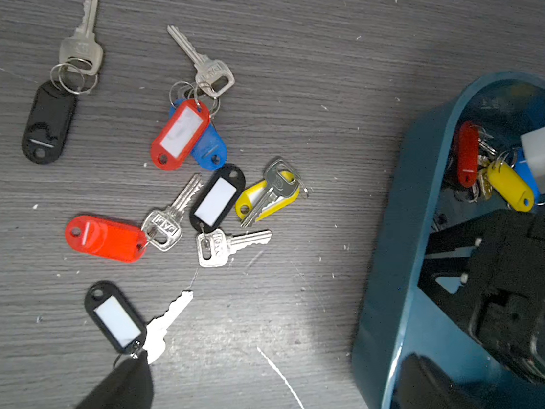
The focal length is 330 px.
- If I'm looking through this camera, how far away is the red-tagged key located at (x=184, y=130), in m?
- 0.211 m
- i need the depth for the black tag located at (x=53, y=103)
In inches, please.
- 7.9 in
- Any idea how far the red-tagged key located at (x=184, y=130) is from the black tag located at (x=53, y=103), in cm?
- 7.9 cm
